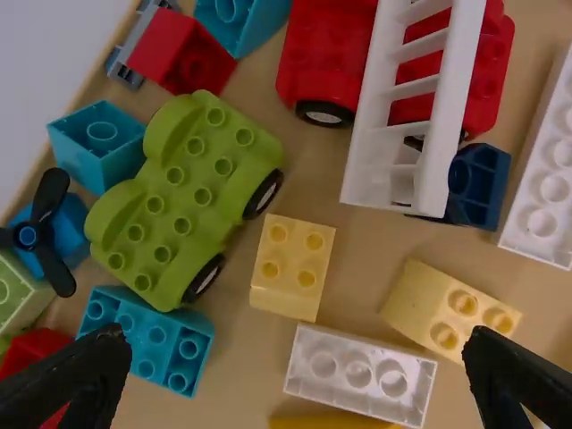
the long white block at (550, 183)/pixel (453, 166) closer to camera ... Pixel (453, 166).
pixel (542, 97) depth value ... 158 mm.
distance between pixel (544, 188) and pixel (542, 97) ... 42 mm.
